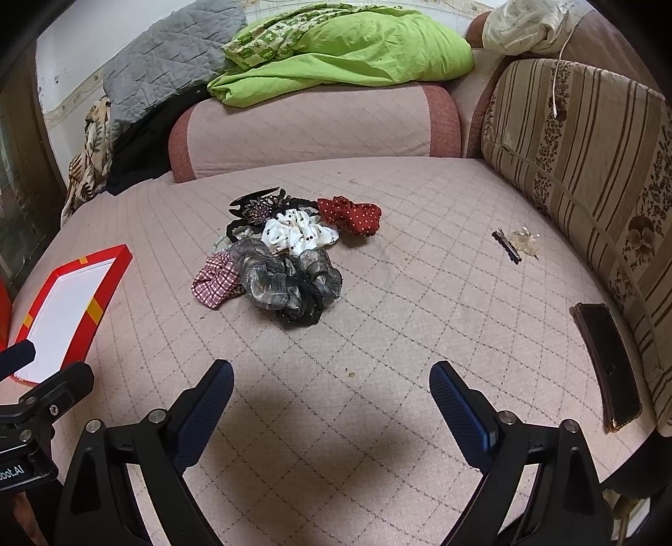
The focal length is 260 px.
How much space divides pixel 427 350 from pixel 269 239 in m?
0.21

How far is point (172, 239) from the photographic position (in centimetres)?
36.0

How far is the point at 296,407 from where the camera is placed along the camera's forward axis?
7.20 inches

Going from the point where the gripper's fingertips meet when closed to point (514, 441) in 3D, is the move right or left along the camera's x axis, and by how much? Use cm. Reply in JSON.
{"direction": "right", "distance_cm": 5.4}

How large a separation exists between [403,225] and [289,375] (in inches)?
9.64

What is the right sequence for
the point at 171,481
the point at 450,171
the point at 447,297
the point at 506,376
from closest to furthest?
the point at 171,481
the point at 506,376
the point at 447,297
the point at 450,171

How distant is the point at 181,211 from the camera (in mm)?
426

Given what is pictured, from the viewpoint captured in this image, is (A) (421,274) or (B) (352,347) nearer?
(B) (352,347)

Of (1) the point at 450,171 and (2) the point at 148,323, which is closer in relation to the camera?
(2) the point at 148,323

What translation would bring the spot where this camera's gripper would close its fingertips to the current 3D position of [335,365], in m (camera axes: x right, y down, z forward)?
(0.002, 0.026, 0.078)

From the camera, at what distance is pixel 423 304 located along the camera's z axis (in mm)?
241

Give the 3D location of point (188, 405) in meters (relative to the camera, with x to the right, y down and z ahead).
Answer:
(-0.049, 0.039, 0.072)

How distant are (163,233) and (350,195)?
0.33 metres

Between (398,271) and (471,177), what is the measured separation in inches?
13.93

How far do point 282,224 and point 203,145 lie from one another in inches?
17.73

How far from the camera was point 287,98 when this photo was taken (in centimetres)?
49.0

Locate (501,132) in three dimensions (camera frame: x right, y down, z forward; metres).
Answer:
(0.390, -0.362, 0.416)

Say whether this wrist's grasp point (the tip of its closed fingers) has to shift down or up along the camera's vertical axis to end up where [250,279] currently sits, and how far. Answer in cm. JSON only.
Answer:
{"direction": "up", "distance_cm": 4.5}

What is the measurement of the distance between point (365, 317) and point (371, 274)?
57mm

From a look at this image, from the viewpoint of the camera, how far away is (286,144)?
54.4 cm

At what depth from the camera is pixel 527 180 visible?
378 mm

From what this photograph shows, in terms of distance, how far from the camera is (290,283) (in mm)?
206

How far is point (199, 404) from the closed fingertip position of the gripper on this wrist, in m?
0.07

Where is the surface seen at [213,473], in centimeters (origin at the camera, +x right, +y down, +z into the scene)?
(-8.9, 13.8, 14.3)

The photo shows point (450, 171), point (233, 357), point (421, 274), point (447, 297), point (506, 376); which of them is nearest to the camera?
point (506, 376)

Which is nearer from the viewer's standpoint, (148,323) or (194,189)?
(148,323)

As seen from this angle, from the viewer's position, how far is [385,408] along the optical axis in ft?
0.58
